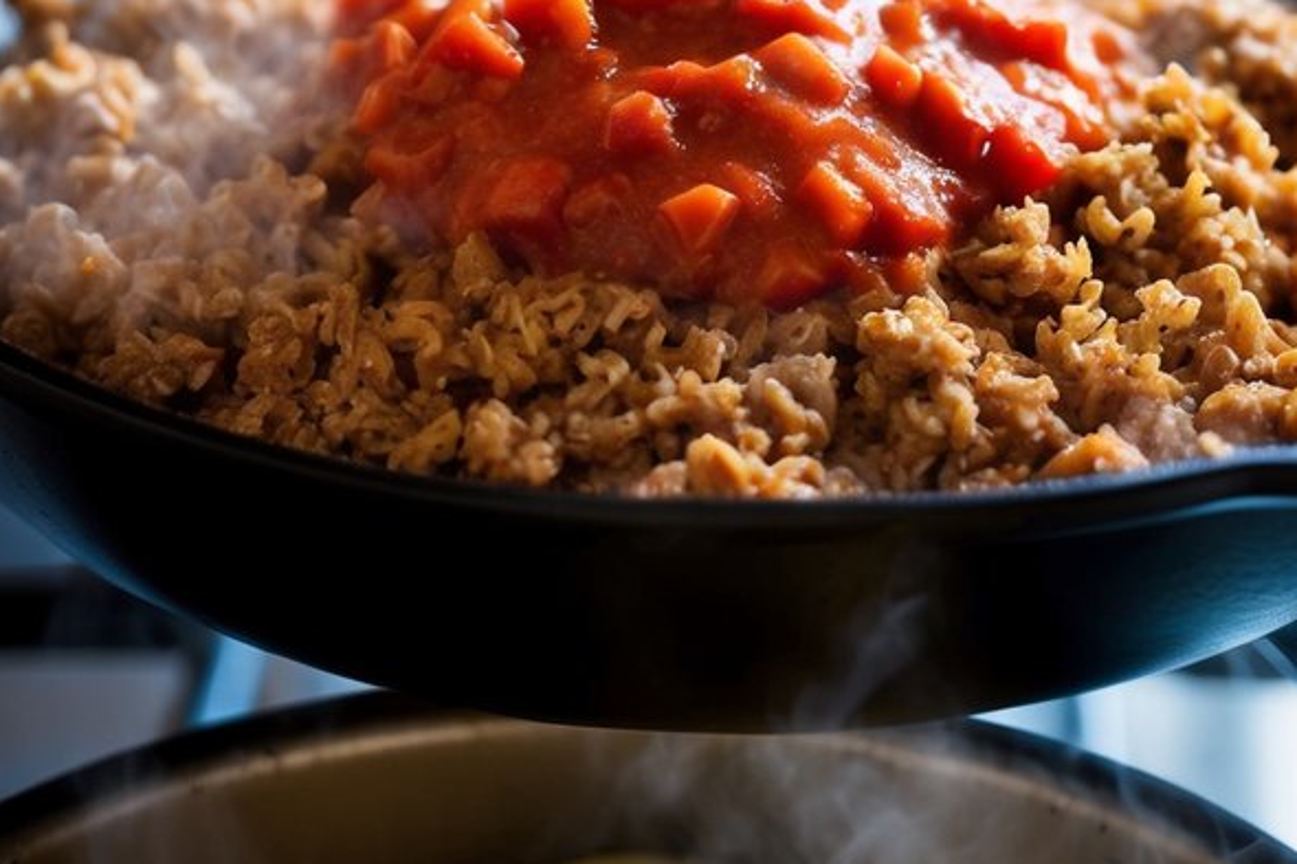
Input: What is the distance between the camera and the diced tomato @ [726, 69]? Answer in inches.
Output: 25.8 inches.
